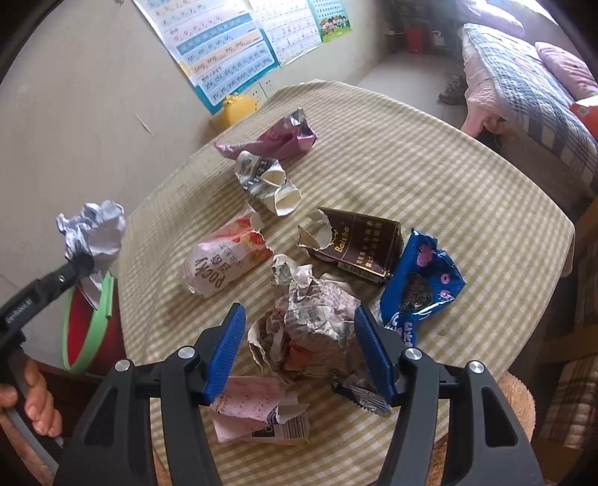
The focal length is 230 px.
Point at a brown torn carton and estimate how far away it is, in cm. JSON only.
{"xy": [359, 243], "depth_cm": 18.1}
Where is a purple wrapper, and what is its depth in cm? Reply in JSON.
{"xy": [277, 140], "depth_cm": 26.2}
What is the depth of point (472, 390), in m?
0.048
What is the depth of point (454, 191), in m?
0.184
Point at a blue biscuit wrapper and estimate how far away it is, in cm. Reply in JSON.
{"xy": [422, 284], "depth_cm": 14.0}
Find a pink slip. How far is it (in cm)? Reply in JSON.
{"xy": [254, 411], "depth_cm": 12.1}
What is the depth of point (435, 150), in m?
0.214
